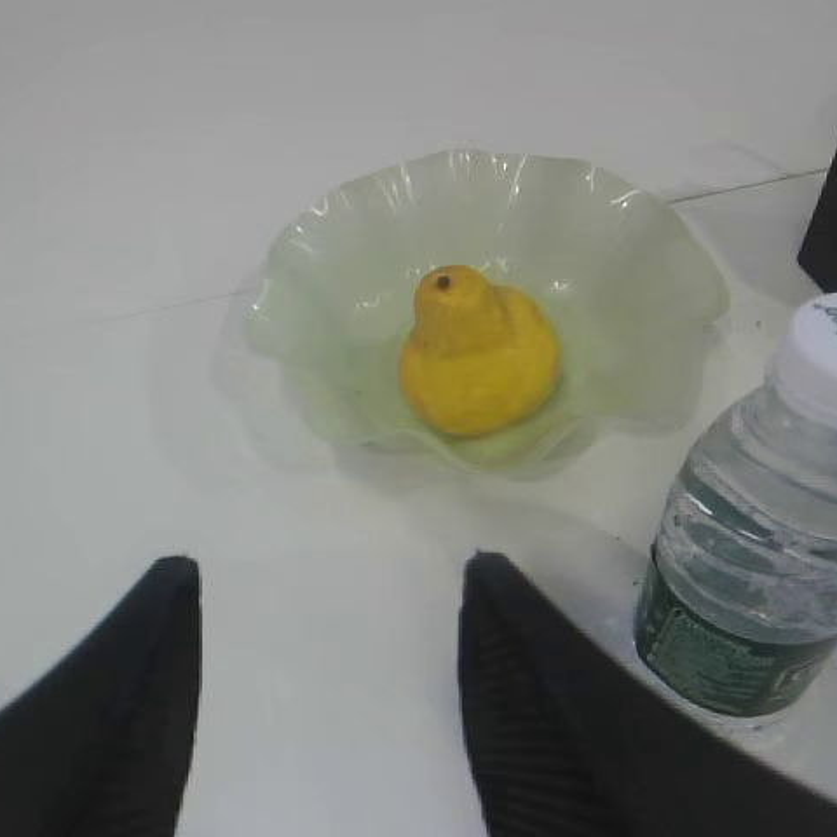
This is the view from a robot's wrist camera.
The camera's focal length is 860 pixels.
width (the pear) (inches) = 2.8
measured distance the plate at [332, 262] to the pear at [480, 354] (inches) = 4.8
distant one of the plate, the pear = plate
